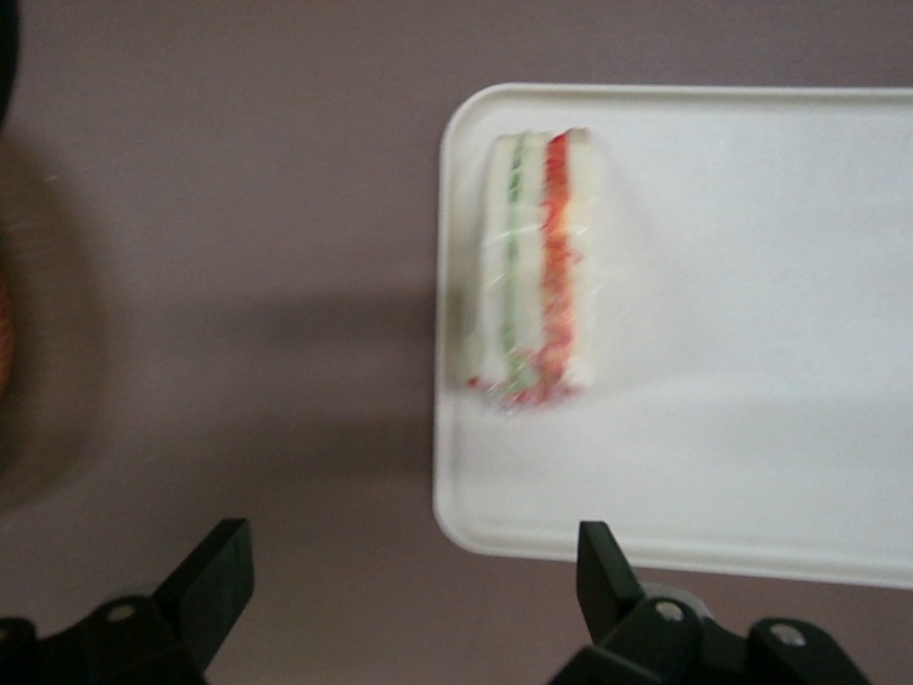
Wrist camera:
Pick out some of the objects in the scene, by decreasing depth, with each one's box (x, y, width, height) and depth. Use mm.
- brown round basket: [0, 274, 14, 121], 325 mm
- white tray: [434, 84, 479, 504], 311 mm
- wrapped sandwich: [468, 130, 127, 277], 240 mm

